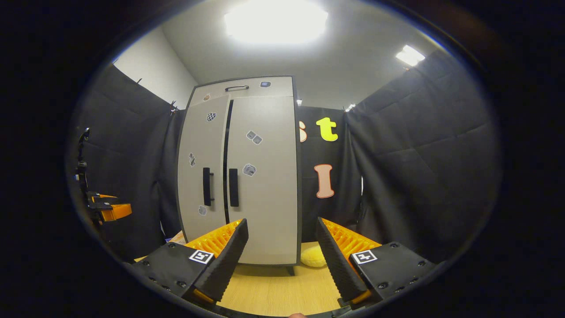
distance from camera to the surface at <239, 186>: 44.5 centimetres
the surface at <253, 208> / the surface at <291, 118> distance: 40.0 centimetres
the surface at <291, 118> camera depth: 52.0 centimetres
